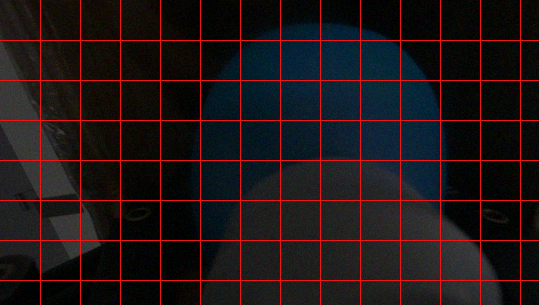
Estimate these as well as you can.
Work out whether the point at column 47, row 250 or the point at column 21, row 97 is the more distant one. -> Between the point at column 47, row 250 and the point at column 21, row 97, the greater distance from the camera belongs to the point at column 47, row 250.
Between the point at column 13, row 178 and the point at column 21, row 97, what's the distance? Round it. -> The 3D distance between the point at column 13, row 178 and the point at column 21, row 97 comes to 0.09 m.
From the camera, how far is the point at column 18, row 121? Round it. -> The depth of the point at column 18, row 121 is 0.23 m.
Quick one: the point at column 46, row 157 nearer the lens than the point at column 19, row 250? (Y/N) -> Y
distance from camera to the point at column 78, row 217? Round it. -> The depth at the point at column 78, row 217 is 0.26 m.
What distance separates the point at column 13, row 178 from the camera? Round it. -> The z-distance from the camera to the point at column 13, row 178 is 0.25 m.
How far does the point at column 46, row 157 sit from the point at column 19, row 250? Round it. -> The point at column 46, row 157 lies at a distance from the point at column 19, row 250 of about 0.13 m.
